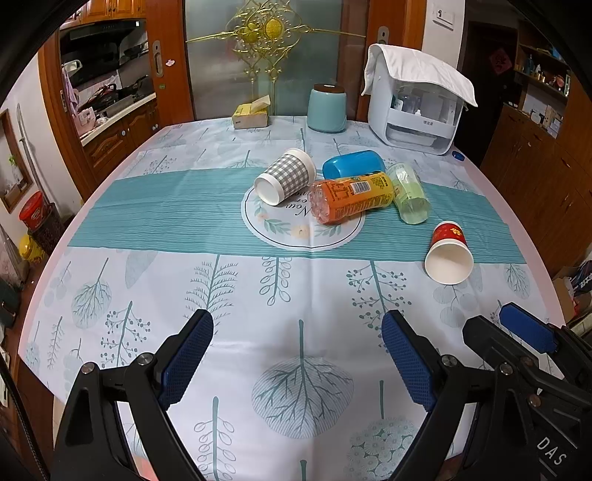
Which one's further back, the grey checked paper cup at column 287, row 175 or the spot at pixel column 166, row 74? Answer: The spot at pixel column 166, row 74 is farther.
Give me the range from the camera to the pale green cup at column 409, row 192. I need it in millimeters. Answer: Depth: 319 mm.
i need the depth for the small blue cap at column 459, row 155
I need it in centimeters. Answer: Its depth is about 57.8 cm.
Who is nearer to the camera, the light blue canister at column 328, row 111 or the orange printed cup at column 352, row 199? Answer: Pretty sure it's the orange printed cup.
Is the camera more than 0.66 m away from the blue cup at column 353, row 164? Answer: No
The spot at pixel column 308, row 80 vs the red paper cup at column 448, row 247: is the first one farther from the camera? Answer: Yes
